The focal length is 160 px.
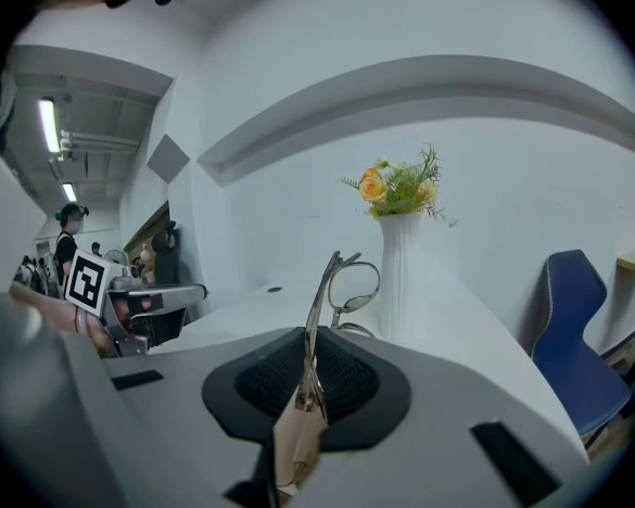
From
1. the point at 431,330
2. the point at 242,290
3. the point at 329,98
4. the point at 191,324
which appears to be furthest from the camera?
the point at 242,290

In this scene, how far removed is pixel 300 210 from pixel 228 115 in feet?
1.944

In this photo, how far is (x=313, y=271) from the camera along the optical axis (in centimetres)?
70.8

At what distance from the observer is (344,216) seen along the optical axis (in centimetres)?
61.2

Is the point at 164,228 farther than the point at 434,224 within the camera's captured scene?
Yes

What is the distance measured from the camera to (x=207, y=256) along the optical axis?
0.794 m

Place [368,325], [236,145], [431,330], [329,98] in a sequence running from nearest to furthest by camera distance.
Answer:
[431,330]
[368,325]
[329,98]
[236,145]

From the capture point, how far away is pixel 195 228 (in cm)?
74.3

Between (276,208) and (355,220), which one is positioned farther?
(276,208)

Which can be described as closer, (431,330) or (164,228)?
(431,330)

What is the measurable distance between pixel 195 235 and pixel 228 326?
0.587 metres

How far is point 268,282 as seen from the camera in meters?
0.827

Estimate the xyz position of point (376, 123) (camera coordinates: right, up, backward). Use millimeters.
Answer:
(222, 488, -494)

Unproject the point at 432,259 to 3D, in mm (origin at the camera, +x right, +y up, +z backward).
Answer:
(404, -23, -510)

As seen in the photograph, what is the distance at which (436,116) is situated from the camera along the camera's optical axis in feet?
1.317

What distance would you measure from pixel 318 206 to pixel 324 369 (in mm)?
615

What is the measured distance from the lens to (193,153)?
0.702 meters

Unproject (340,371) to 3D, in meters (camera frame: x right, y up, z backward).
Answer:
(0.012, -0.064, -0.078)

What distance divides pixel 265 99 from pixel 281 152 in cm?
24.2

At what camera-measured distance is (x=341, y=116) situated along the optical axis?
0.536m

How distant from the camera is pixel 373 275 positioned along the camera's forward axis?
604 millimetres

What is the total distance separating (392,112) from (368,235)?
481mm

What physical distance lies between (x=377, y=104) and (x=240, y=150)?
2.325ft
